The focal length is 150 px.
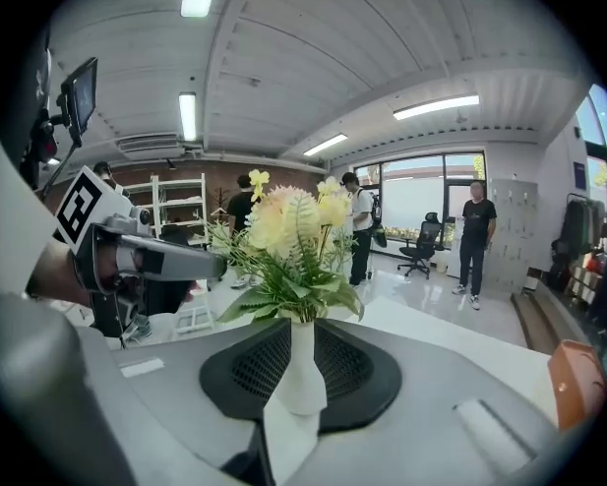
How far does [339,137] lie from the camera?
2.332 meters

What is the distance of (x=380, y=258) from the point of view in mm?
3372

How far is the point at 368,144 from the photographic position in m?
3.166

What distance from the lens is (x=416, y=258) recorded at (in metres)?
2.284

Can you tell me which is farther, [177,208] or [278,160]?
[278,160]

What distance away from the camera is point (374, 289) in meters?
1.993

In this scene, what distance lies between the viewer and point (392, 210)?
3.531m

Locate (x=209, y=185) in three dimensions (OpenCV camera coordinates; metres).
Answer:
(-2.224, -1.365, 3.045)

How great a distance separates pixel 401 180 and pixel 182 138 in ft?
16.173

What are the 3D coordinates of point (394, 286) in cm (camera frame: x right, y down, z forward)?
(140.1, 66.7, 201.9)

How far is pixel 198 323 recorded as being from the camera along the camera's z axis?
126.1cm

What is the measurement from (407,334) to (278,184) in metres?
4.427

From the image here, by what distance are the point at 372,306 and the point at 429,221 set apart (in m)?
2.902

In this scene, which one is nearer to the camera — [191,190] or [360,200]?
[360,200]

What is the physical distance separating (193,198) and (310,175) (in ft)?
11.576

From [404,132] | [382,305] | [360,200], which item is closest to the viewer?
[382,305]

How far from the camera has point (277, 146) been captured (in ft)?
11.074

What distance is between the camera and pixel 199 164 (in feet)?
9.256

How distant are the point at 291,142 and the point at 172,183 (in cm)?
273.5

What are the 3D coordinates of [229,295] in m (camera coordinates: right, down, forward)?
(-1.036, 0.738, 1.898)

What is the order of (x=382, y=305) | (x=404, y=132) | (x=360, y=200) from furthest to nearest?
(x=404, y=132) → (x=360, y=200) → (x=382, y=305)

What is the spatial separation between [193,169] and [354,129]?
11.985ft
